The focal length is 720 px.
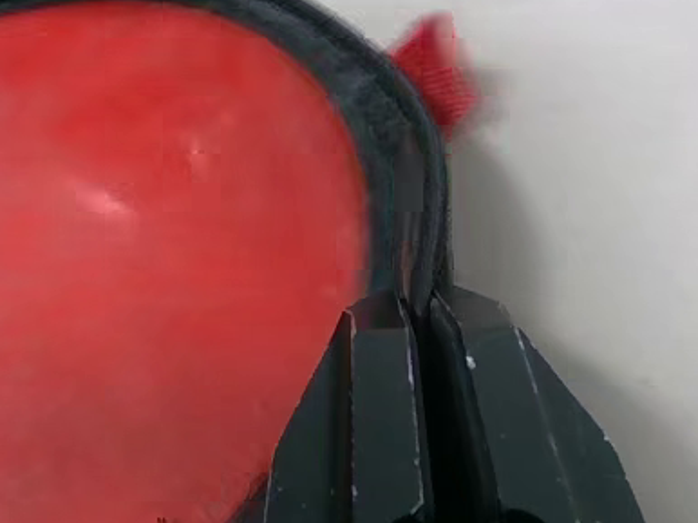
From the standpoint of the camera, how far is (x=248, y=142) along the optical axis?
13.0 centimetres

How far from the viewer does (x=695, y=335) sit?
12.0 centimetres

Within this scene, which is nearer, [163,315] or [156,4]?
[163,315]

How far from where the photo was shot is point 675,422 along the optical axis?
0.112 meters

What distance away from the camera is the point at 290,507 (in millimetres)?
62

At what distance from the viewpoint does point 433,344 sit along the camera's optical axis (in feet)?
0.264

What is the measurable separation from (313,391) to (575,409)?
2.7 cm

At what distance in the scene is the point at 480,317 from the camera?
0.256 feet

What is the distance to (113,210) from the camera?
13.0 centimetres

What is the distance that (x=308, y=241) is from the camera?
0.116 meters

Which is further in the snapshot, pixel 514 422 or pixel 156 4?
pixel 156 4

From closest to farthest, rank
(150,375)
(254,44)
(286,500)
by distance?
(286,500)
(150,375)
(254,44)

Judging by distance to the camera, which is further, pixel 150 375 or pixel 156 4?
pixel 156 4

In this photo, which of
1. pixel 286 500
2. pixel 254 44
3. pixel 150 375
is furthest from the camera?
pixel 254 44

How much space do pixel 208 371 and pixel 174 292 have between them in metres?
0.017

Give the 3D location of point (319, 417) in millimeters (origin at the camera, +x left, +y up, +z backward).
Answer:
(3, -15, -70)

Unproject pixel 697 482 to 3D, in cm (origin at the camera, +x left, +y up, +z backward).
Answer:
(-5.2, -3.3, -10.6)

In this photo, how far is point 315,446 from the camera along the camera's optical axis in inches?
2.63

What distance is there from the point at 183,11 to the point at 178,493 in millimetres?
106

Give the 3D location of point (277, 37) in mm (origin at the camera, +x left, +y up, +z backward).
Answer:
(15, 46, -144)

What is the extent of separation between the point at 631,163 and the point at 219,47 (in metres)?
0.088

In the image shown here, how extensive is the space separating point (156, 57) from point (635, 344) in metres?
0.110

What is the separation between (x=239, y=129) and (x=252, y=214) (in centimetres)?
2.0
